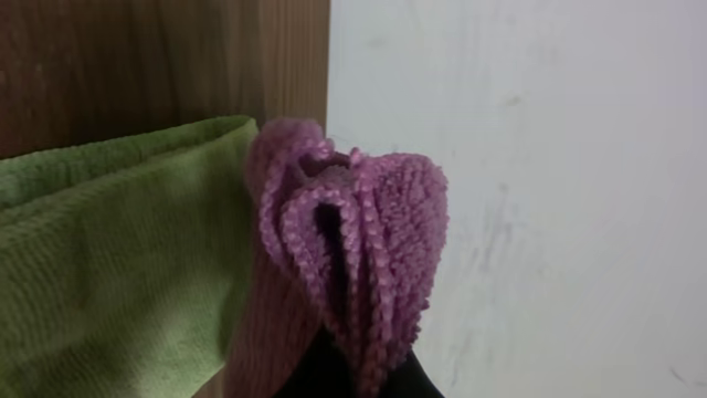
Is the point at (231, 306) or the point at (594, 138) the nearer one? Reply in plain English. That would be the point at (231, 306).
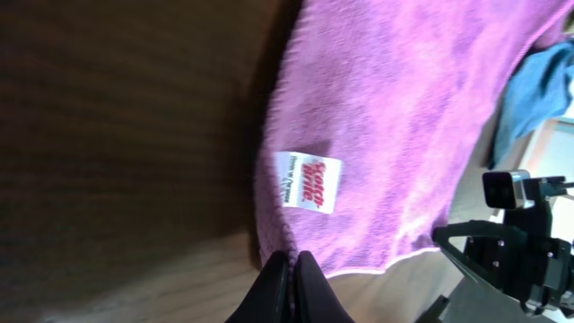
Is the point at (218, 159) or the point at (434, 254) the nearer one? Reply in plain English. That would be the point at (218, 159).
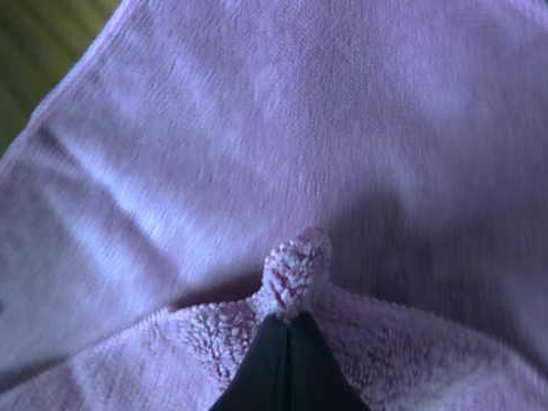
Is the point at (73, 243) or the point at (475, 389) the nearer one? Reply in plain English. That would be the point at (475, 389).
